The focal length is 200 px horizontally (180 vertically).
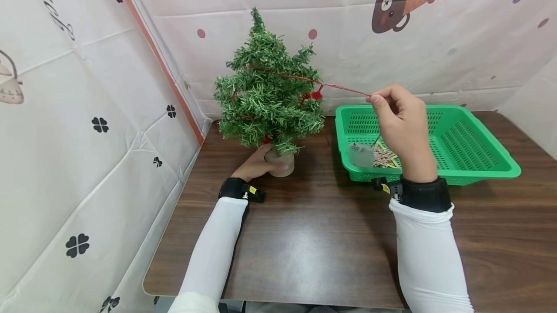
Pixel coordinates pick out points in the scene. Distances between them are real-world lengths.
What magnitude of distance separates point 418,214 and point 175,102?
0.608 meters

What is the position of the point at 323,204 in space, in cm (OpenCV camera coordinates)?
(11.2, 13.4, 49.5)

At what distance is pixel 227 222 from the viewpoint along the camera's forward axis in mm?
414

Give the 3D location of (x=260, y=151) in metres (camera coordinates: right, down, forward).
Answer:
(-0.048, -0.010, 0.554)

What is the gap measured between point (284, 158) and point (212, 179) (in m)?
0.214

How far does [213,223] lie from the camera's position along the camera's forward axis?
40.9cm

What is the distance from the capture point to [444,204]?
0.961ft

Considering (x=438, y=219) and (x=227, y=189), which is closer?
(x=438, y=219)

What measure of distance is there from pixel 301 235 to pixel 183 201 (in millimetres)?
316

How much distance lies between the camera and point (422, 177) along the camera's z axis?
0.970 ft

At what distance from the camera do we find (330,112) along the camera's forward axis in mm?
681

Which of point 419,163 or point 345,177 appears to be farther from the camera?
point 345,177

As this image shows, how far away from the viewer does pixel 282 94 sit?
0.404 metres

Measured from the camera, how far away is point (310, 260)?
409mm

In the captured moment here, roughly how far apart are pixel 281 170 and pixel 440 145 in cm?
47.1

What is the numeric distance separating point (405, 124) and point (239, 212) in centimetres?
35.9

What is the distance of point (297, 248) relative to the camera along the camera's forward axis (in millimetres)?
428

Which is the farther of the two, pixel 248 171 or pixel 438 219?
pixel 248 171

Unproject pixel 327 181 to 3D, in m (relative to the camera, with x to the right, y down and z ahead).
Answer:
(0.132, 0.079, 0.534)

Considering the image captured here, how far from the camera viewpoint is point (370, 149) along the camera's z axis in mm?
430

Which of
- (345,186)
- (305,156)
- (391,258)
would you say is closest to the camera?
(391,258)

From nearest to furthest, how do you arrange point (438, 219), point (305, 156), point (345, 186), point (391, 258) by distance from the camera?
point (438, 219)
point (391, 258)
point (345, 186)
point (305, 156)

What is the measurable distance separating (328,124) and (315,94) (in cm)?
36.5
